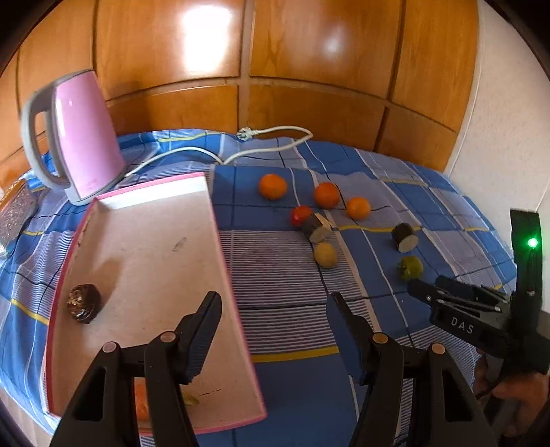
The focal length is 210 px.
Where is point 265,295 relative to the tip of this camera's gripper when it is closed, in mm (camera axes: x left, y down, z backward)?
(7, 18, -62)

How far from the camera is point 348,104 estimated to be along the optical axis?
43.4 cm

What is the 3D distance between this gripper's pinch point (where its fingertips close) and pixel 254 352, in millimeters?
61

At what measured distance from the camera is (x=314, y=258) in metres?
0.226

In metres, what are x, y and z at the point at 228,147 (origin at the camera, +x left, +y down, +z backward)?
(0.095, -0.198, -0.417)

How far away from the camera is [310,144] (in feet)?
1.535

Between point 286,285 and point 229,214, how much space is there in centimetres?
12.7

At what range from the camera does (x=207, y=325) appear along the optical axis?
0.286ft

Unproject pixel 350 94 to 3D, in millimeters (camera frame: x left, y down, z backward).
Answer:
(-196, -366, -416)

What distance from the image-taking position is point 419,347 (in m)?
0.154

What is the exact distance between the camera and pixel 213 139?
1.400 ft

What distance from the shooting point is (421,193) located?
390mm

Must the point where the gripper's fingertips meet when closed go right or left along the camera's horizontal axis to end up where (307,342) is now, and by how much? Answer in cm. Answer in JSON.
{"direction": "right", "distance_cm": 2.9}

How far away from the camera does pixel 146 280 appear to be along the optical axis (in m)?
0.185

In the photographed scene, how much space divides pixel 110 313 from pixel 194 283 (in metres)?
0.095

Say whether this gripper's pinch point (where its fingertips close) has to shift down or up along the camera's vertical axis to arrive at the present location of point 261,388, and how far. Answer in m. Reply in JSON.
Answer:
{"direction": "down", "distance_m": 0.077}

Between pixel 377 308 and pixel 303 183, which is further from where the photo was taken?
pixel 303 183

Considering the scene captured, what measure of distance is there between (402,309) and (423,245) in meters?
0.139

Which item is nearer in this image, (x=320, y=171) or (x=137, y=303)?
(x=137, y=303)

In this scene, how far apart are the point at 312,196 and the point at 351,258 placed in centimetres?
12.6

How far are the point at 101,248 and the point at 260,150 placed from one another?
0.282 m

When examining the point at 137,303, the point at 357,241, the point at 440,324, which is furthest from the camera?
the point at 357,241

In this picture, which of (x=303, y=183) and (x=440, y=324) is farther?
(x=303, y=183)

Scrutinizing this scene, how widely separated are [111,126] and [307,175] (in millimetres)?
383

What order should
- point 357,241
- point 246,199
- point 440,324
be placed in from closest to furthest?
1. point 440,324
2. point 357,241
3. point 246,199

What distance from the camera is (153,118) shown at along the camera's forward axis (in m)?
0.391

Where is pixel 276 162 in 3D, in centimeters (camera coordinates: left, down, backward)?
(-0.7, -15.1, -39.3)
